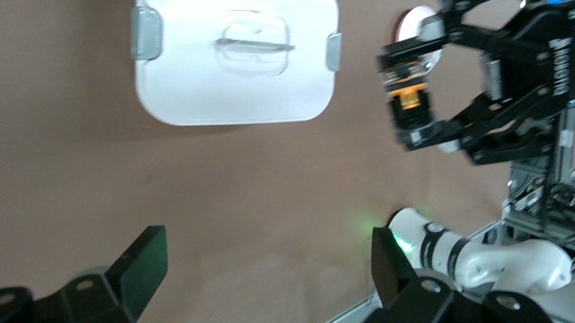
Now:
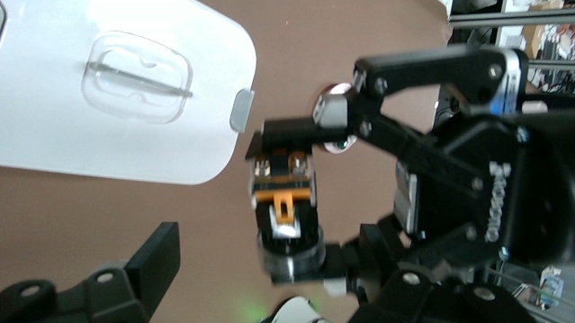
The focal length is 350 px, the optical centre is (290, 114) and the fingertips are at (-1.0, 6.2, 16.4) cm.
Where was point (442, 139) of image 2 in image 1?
[511, 30]
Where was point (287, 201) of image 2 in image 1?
[410, 94]
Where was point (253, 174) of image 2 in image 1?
[385, 82]
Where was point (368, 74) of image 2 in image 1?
out of view
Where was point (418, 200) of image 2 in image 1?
[501, 75]
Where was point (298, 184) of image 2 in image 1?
[416, 81]
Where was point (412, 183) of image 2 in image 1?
[494, 65]
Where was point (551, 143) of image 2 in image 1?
out of view
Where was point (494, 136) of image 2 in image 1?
[550, 20]
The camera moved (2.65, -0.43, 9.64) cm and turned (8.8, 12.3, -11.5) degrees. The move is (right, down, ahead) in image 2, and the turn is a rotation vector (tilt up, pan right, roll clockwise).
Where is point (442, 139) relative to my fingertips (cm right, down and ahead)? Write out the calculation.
Same point in image 1: (511, 30)
Lens distortion: small, but the shift is too small to rely on once the turn is undone
Estimated depth ≈ 17.1 cm
Right of the camera = (x − centre x) × depth / focal length = (442 − 290) × 17.1 / 350 = 7.4 cm
Down from the camera = (y − centre y) × depth / focal length = (139 − 114) × 17.1 / 350 = 1.2 cm
From the fingertips = (right, down, depth) − fingertips = (7.4, 1.2, 17.1) − (-1.0, 6.2, 16.4) = (8.4, -5.0, 0.7) cm
Between the fingers? no
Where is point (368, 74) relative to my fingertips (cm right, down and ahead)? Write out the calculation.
Same point in image 1: out of view, so can't triangulate
Estimated depth ≈ 15.6 cm
Right of the camera = (x − centre x) × depth / focal length = (368 − 290) × 15.6 / 350 = 3.5 cm
Down from the camera = (y − centre y) × depth / focal length = (74 − 114) × 15.6 / 350 = -1.8 cm
From the fingertips = (right, down, depth) − fingertips = (3.5, -1.8, 15.6) − (-1.0, 6.2, 16.4) = (4.5, -8.0, -0.8) cm
Between the fingers? no
